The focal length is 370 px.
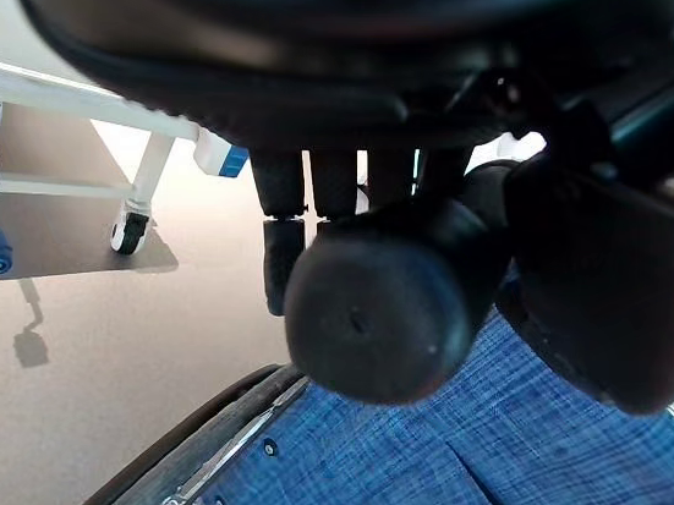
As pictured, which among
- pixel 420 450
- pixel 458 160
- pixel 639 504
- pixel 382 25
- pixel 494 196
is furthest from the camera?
pixel 420 450

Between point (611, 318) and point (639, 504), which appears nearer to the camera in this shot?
point (611, 318)

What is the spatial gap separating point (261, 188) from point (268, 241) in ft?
0.057

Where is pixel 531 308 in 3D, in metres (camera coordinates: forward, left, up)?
(0.073, -0.041, -0.012)

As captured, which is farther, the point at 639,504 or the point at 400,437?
the point at 400,437

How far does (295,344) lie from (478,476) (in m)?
0.153

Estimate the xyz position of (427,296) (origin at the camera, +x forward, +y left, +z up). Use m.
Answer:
(0.061, -0.015, -0.007)

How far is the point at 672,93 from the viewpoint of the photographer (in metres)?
0.047

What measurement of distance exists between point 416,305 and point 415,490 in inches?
7.02

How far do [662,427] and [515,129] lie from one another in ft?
0.499

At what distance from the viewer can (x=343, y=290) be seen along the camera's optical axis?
0.066 meters

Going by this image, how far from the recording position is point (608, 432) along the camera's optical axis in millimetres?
140

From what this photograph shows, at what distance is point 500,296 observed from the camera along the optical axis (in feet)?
0.289

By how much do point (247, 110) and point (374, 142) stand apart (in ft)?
0.075

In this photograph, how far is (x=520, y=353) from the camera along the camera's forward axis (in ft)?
0.517

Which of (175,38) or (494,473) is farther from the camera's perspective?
(494,473)

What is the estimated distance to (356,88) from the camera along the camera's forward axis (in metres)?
0.058

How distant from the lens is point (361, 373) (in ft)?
0.225

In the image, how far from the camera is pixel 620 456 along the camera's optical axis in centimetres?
13.8

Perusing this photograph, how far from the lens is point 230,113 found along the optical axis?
2.50 inches

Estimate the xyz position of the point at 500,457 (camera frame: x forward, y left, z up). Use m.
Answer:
(0.165, -0.079, -0.099)

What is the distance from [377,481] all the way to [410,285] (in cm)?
18.7

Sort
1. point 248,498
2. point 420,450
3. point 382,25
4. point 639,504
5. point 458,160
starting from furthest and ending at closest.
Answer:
point 248,498
point 420,450
point 639,504
point 458,160
point 382,25
